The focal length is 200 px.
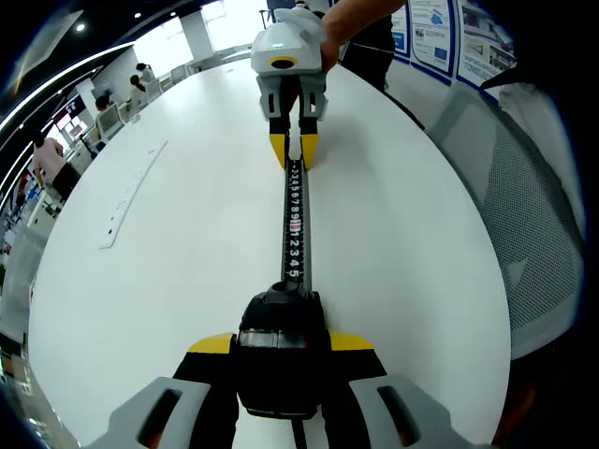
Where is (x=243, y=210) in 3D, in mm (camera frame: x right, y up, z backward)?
(-51, 31, -228)

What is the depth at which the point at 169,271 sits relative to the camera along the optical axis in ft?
0.65

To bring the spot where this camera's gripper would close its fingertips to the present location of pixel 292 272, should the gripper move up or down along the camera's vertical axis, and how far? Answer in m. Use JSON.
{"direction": "up", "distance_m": 0.027}

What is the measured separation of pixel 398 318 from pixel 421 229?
4.15 inches

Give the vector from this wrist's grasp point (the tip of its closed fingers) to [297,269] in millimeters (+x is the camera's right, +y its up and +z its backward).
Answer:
(6, 29, -62)

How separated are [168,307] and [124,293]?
9.0 centimetres

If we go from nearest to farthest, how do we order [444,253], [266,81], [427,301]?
[427,301]
[444,253]
[266,81]

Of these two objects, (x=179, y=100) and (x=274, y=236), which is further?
(x=179, y=100)

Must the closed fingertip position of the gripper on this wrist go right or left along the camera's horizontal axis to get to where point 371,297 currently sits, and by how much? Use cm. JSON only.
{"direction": "right", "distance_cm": 7.2}

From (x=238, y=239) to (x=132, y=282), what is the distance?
0.16 meters

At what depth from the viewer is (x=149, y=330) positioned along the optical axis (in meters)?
0.16

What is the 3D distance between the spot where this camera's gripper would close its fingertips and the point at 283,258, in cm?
8.1

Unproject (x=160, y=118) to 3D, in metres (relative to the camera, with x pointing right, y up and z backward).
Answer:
(-0.473, 0.447, -0.531)

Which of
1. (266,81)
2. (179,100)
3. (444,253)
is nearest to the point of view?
(444,253)

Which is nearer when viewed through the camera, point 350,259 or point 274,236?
point 350,259

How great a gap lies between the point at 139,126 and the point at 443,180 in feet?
3.25

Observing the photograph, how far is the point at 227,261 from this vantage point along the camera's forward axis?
0.20m

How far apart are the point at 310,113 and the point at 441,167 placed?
0.23 meters

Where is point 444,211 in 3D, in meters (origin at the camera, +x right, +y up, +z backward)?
(0.203, 0.033, -0.195)

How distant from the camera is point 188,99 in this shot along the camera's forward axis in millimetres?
587

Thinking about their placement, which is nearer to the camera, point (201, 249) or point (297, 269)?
point (297, 269)

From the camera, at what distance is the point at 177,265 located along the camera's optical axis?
20.1 centimetres

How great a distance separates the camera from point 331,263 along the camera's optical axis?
0.599ft

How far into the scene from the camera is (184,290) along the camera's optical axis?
18.5 centimetres

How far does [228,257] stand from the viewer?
0.651 ft

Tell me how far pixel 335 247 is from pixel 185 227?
0.18m

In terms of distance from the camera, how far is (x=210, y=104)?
0.48 metres
